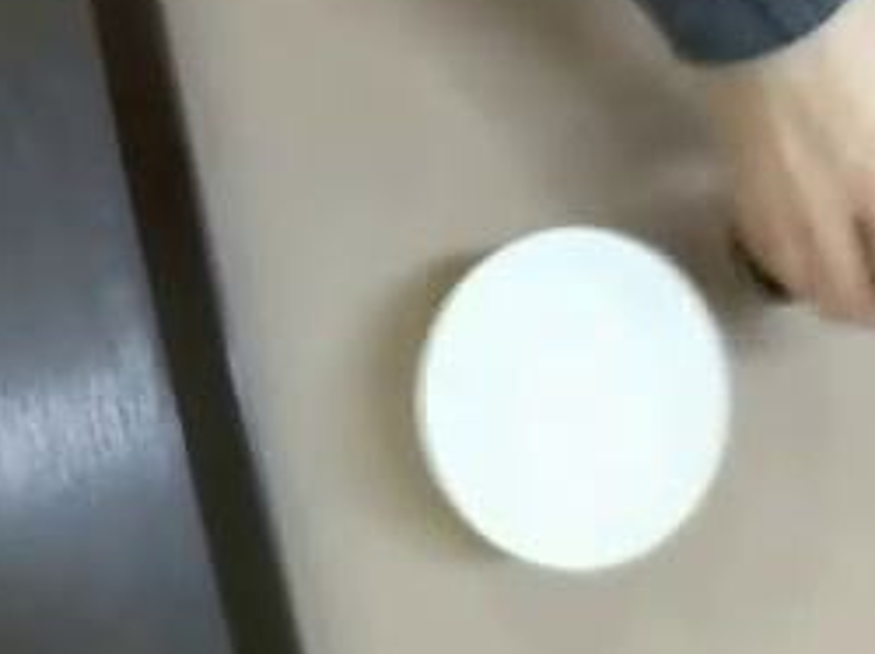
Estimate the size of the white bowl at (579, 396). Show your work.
Actual size ≈ 11.5 cm
Edge pixels: (572, 225), (572, 571)
Size in pixels = 571 − 225 = 346 px
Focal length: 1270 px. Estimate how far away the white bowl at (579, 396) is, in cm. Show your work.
Distance = focal length × actual size / size in pixels = 1270 × 11.5 / 346 = 42.2 cm
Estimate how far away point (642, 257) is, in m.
0.42
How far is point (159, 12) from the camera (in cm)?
40.6
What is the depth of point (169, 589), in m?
0.41
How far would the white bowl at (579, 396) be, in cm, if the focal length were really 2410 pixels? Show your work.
Distance = focal length × actual size / size in pixels = 2410 × 11.5 / 346 = 80.1 cm
